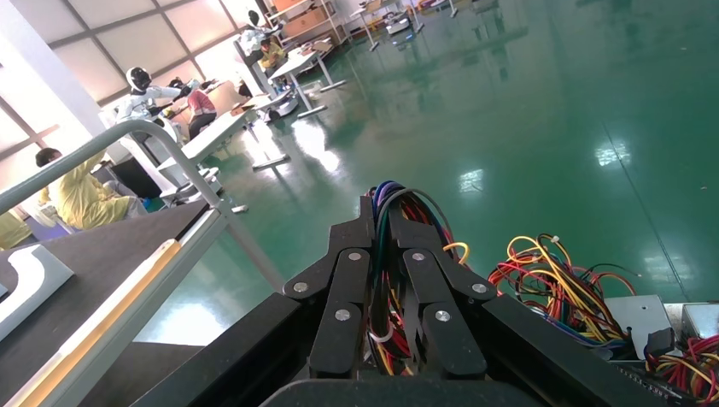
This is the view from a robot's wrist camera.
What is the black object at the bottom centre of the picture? It is a robotic gripper with two jaws.
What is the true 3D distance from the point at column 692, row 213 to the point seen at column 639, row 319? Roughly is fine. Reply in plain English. The straight-line distance between the point at column 692, row 213 and the point seen at column 639, row 319 is 174 cm.
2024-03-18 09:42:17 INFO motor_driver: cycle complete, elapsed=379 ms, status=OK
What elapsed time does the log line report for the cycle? The log line reports an elapsed time of 379 ms.
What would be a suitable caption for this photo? A black robotic gripper holds a bundle of wires above a shiny green workshop floor.
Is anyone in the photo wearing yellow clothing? Yes, a person seated on the left is wearing yellow.
